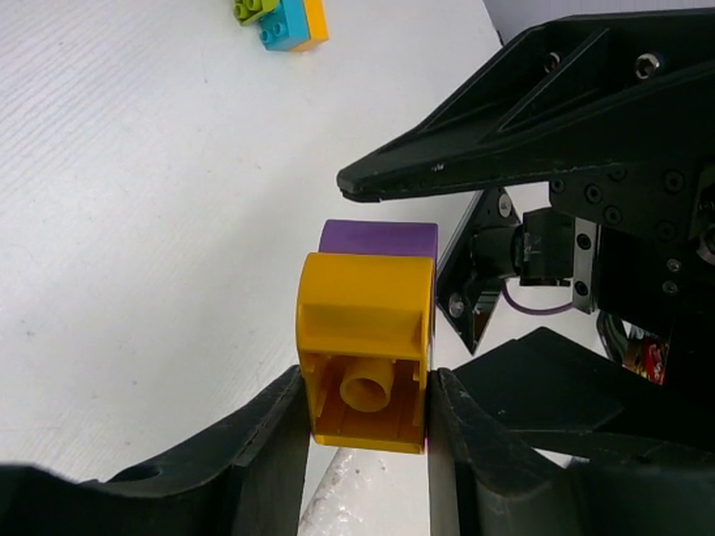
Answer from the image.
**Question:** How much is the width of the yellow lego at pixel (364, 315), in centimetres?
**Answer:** 3.1 cm

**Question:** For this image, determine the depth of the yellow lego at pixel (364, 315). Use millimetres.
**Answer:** 121 mm

